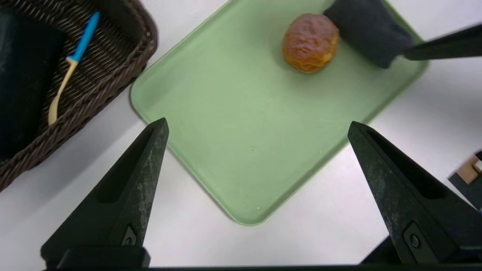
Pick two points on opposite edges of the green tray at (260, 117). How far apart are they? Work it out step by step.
True size ≈ 27.3 cm
Edges: (212, 15), (338, 150)
Apparent size = sqrt((338 - 212)^2 + (150 - 15)^2) = 185 px
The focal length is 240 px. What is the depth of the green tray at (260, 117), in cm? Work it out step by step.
Depth = focal length * true size / apparent size = 240 * 27.3 / 185 = 35.4 cm
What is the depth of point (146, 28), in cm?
25.7
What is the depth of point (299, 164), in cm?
35.3
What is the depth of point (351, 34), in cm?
33.9
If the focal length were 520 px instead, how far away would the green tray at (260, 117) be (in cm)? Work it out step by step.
Depth = focal length * true size / apparent size = 520 * 27.3 / 185 = 76.7 cm
